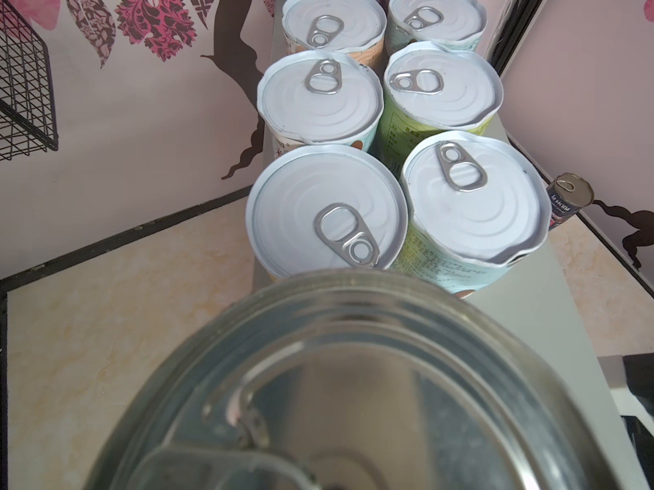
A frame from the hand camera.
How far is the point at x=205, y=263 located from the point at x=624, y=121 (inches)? 34.7
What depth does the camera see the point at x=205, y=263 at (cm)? 56.1
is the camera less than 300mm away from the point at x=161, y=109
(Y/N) N
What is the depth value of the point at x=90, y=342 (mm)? 510
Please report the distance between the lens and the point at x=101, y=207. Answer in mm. 541
